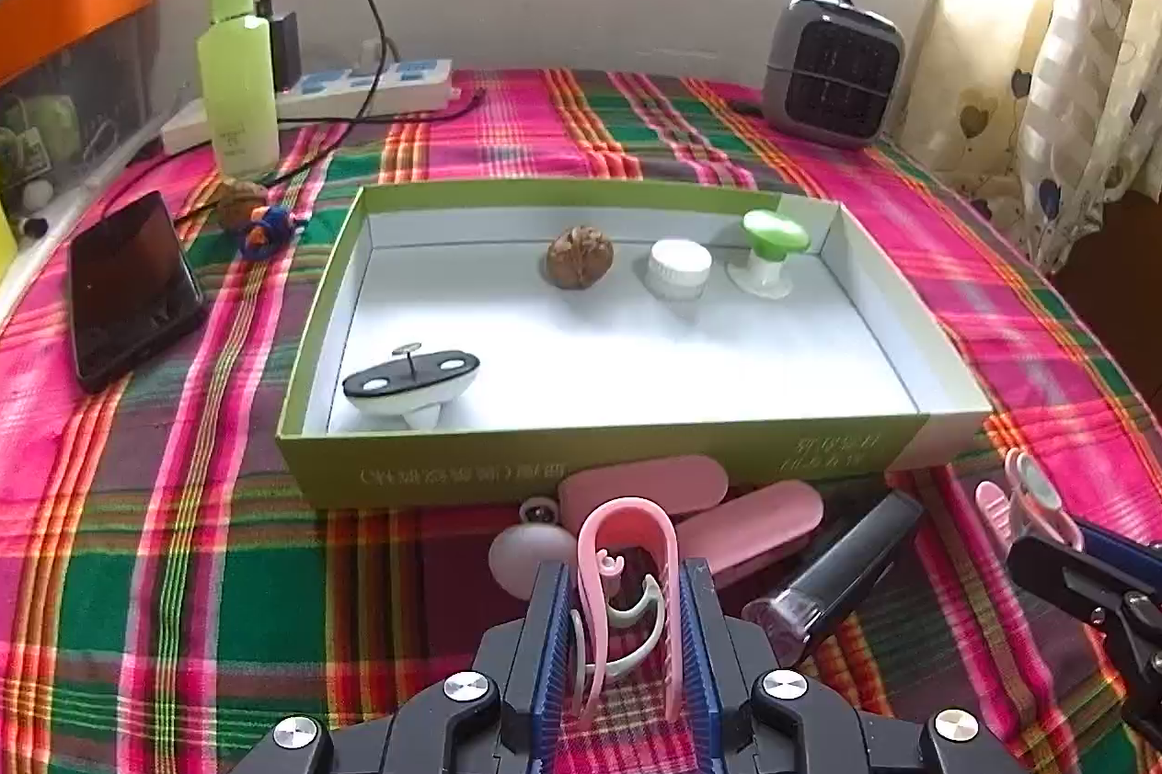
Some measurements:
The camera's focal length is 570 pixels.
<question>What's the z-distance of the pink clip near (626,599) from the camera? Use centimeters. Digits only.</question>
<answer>11.8</answer>
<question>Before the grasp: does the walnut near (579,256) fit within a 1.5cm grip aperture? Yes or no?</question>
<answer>No</answer>
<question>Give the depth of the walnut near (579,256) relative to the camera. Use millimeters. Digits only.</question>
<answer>225</answer>
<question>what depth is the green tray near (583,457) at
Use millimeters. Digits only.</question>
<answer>157</answer>
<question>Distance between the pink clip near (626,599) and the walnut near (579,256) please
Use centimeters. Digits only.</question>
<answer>15.3</answer>
